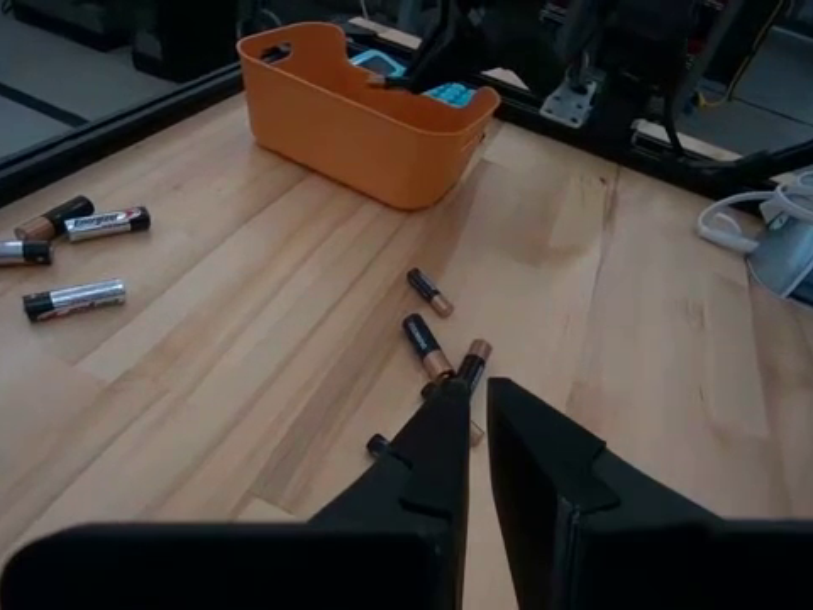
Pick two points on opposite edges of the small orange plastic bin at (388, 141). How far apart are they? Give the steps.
Real size ≈ 19.3 cm
Edge pixels: (243, 67), (467, 158)
Size in the image = √((467 - 243)² + (158 - 67)²) = 242 px
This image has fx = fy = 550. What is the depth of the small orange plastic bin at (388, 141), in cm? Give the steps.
Depth = focal length · real size / size in the image = 550 · 19.3 / 242 = 43.9 cm
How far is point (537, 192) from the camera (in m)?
0.535
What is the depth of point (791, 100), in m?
3.959
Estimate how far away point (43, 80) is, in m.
2.116
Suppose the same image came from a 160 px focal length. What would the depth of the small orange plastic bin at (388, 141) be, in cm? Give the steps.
Depth = focal length · real size / size in the image = 160 · 19.3 / 242 = 12.8 cm
